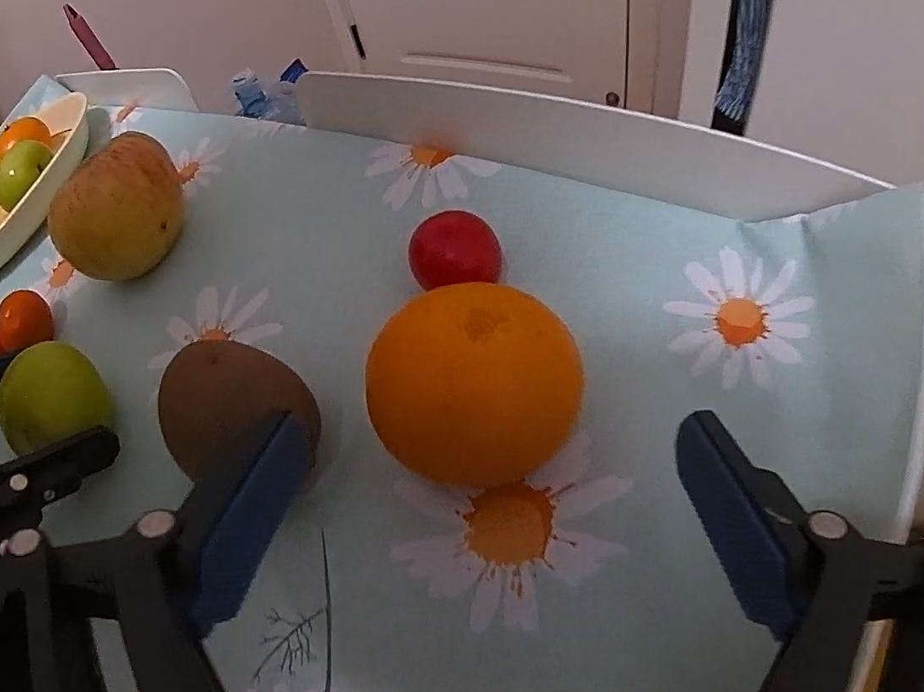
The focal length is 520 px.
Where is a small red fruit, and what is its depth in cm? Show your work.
Location: (455, 246)
Opposite edges: (408, 253), (499, 243)
Span in the image = √((499 − 408)² + (253 − 243)²) = 92 px
True span ≈ 3.0 cm
Depth = focal length × true span ÷ span in the image = 520 × 3.0 ÷ 92 = 17.0 cm
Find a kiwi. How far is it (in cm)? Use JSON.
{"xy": [217, 387], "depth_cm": 13.1}
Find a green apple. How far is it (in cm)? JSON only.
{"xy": [54, 394], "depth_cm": 13.3}
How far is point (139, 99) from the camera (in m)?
0.305
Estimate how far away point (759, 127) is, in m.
0.220
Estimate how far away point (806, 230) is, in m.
0.155
